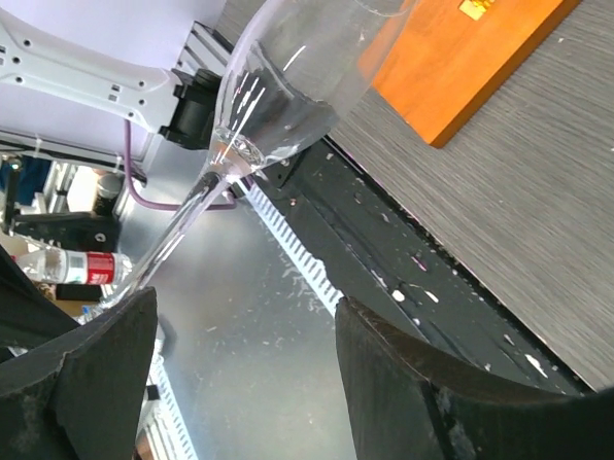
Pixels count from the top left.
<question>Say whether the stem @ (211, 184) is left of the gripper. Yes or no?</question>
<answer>yes</answer>
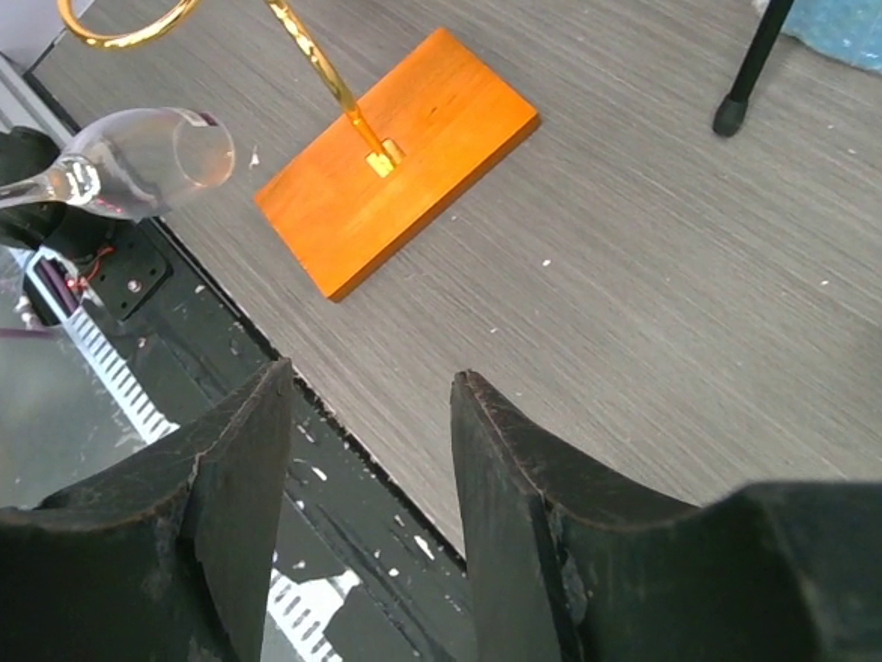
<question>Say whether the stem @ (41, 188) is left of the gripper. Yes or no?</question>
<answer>yes</answer>
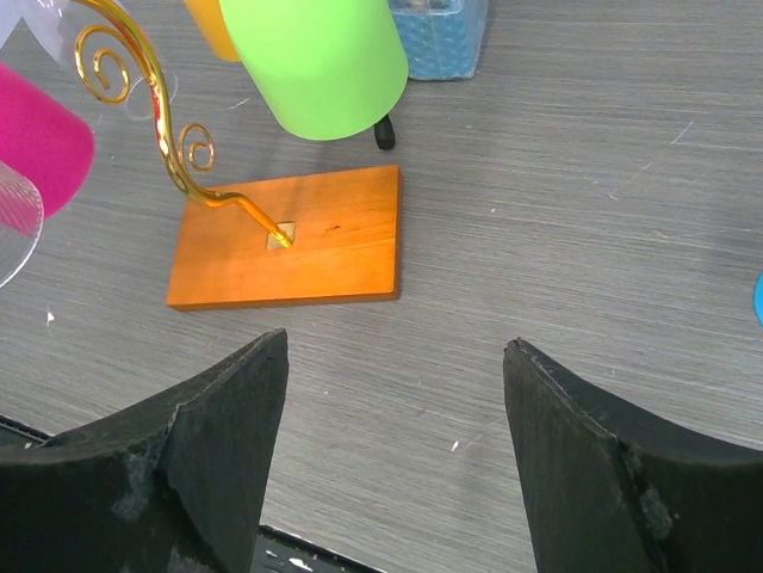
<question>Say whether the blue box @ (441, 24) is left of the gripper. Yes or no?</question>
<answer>no</answer>
